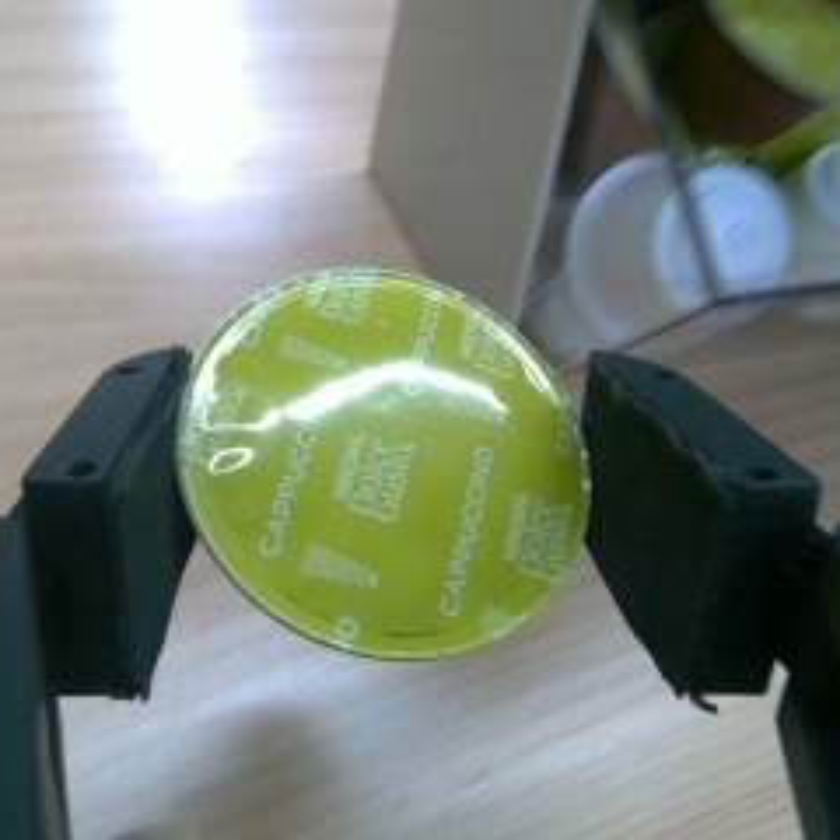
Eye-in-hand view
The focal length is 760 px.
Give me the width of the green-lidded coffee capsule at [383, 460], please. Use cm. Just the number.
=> 5.1
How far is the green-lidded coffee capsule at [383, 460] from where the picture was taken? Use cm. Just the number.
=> 9.5
